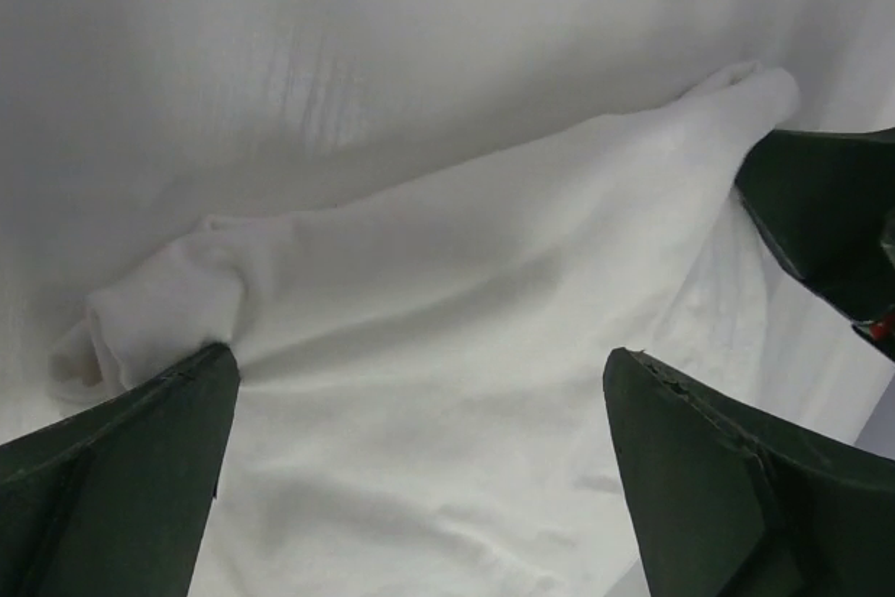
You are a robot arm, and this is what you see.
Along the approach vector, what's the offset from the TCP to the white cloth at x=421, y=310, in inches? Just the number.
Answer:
1.0
